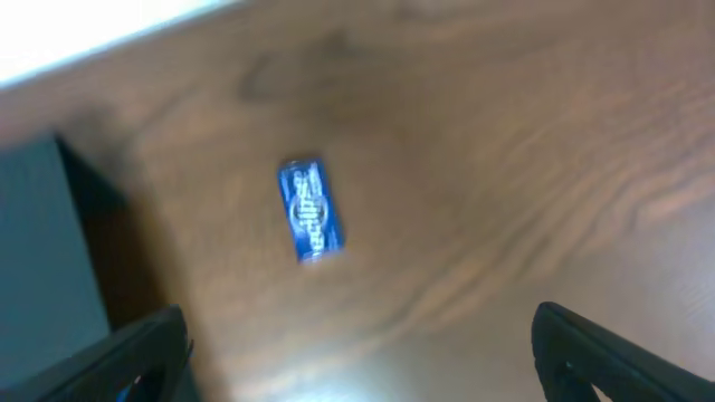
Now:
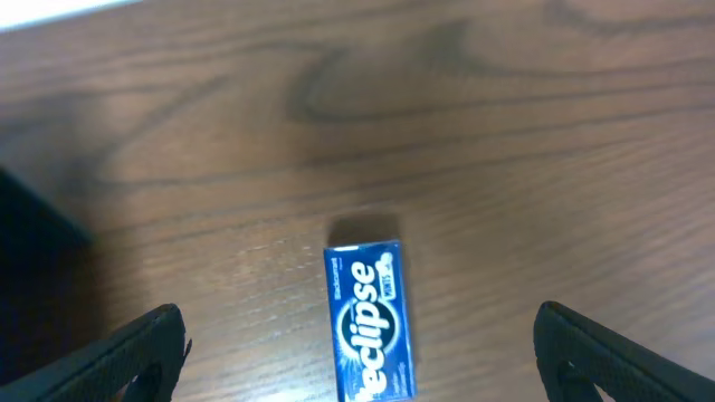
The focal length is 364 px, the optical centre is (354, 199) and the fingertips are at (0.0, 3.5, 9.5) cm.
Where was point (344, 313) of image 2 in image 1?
[293, 207]
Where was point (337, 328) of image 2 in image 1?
[290, 217]
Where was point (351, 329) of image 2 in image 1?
[298, 216]
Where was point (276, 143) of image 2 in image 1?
[237, 117]
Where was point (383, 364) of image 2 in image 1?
[321, 233]
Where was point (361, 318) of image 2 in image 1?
[303, 209]
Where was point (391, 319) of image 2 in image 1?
[322, 207]
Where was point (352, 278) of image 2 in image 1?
[295, 186]
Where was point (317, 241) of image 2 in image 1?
[272, 176]
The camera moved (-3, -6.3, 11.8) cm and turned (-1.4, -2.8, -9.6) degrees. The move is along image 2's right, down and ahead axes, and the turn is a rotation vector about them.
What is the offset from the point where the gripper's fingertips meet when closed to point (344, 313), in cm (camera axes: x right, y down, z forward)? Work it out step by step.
In image 1: (293, 207)
Lens distortion: small
Without the rotation = (293, 207) rotated by (1.4, 2.8, 9.6) degrees = (311, 189)
Shift in y = 189 − 313 = -124 px
Pixels from centre = 189 − 199 = -10 px
Depth = (focal length × move down − pixels from centre × move ahead) / shift = (364 × (-6.3) − (-10) × 11.8) / (-124) = (-2293.2 − (-118)) / (-124) = -2175.2 / (-124) = 17.5 cm
Right of the camera = (x − centre x) × depth / focal length = (344 − 354) × 17.5 / 364 = -0.5 cm
Down from the camera = (y − centre y) × depth / focal length = (313 − 199) × 17.5 / 364 = 5.5 cm
From the fingertips = (right, down, depth) − fingertips = (-0.5, 5.5, 17.5) − (0.0, 3.5, 9.5) = (-0.5, 2.0, 8.0) cm
Would closing now pinch that exact spot? no
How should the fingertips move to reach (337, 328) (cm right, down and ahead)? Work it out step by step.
In image 1: (290, 217)
Lens distortion: small
Without the rotation = (290, 217) rotated by (1.4, 2.8, 9.6) degrees = (307, 199)
Shift in y = 199 − 328 = -129 px
Pixels from centre = 199 − 199 = 0 px
Depth = (focal length × move down − pixels from centre × move ahead) / shift = (364 × (-6.3) − 0 × 11.8) / (-129) = (-2293.2 − 0) / (-129) = -2293.2 / (-129) = 17.8 cm
Right of the camera = (x − centre x) × depth / focal length = (337 − 354) × 17.8 / 364 = -0.8 cm
Down from the camera = (y − centre y) × depth / focal length = (328 − 199) × 17.8 / 364 = 6.3 cm
From the fingertips = (right, down, depth) − fingertips = (-0.8, 6.3, 17.8) − (0.0, 3.5, 9.5) = (-0.8, 2.8, 8.3) cm
Would closing now pinch that exact spot? no
